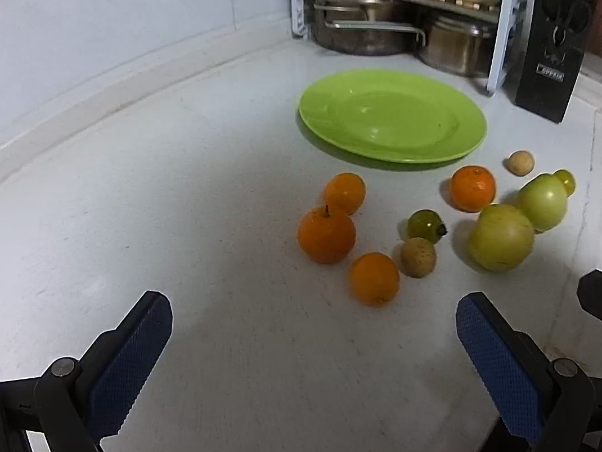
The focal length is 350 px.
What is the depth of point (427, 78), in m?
0.447
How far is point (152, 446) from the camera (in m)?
0.146
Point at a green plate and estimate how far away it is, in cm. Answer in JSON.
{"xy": [400, 117], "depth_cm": 39.8}
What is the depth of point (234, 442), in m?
0.154
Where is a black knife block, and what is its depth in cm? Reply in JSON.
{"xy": [563, 15], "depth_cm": 31.3}
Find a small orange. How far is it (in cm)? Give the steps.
Pixel: (372, 274)
Edges: (374, 252), (374, 305)
Size in pixels = 305 − 252 = 53 px
Physical size ≈ 3.5 cm
Depth = focal length × physical size / size in pixels = 350 × 3.5 / 53 = 23.1 cm
